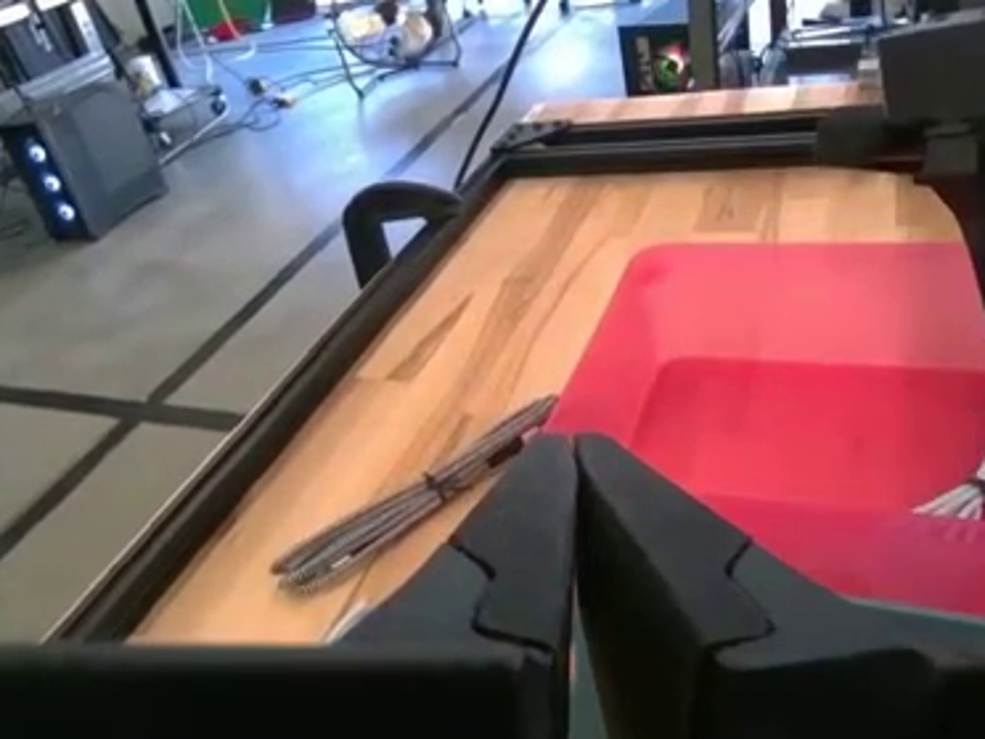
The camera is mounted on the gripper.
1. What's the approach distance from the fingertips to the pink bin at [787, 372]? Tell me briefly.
Approx. 332 millimetres.
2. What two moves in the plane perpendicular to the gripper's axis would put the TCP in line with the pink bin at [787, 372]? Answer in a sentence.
Move the gripper 147 millimetres to the right and 124 millimetres down.
